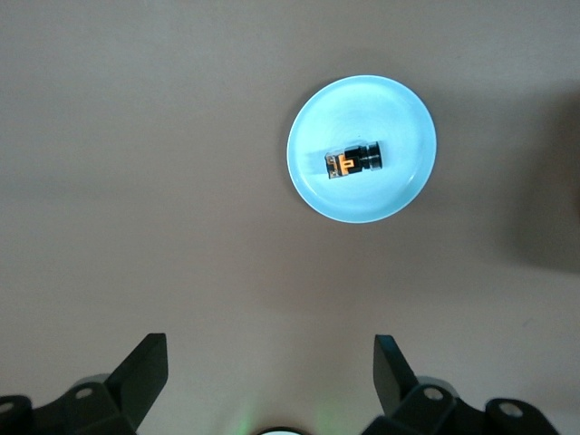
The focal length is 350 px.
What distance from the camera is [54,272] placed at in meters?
0.542

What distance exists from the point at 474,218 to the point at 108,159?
0.510 m

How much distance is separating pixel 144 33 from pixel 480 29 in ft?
1.286

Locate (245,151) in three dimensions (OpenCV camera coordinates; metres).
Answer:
(-0.063, -0.092, 0.463)

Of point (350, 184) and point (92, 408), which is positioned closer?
point (92, 408)

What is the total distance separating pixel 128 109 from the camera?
0.446 m

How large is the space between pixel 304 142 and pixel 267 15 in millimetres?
151

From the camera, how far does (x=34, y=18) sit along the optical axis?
410mm

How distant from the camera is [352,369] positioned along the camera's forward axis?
60.0 centimetres

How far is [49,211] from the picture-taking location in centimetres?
50.3

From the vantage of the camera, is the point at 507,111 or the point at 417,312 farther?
the point at 417,312

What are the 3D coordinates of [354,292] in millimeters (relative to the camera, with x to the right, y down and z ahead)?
(95, 109, 541)

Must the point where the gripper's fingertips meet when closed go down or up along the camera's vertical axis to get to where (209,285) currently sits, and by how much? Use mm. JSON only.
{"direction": "down", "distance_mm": 38}

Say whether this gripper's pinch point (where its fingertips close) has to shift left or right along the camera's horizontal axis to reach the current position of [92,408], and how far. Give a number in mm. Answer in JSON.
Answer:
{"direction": "left", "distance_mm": 45}

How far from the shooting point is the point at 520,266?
0.516m

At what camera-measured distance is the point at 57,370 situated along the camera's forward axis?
621mm

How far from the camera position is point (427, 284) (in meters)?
0.532

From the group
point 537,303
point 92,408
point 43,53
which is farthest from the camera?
point 537,303

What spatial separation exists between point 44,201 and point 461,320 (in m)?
0.653

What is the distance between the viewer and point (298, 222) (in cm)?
50.0

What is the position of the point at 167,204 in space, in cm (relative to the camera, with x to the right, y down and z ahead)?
(-17.7, -2.4, 49.4)

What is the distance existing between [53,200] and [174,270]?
196 mm

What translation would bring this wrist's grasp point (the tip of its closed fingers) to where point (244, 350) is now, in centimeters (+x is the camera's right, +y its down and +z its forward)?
(-7.2, 15.5, 42.7)

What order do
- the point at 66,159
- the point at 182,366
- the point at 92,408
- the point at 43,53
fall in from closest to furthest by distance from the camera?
the point at 92,408 < the point at 43,53 < the point at 66,159 < the point at 182,366

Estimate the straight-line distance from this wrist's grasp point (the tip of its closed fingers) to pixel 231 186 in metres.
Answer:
0.344

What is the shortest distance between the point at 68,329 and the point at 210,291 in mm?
262
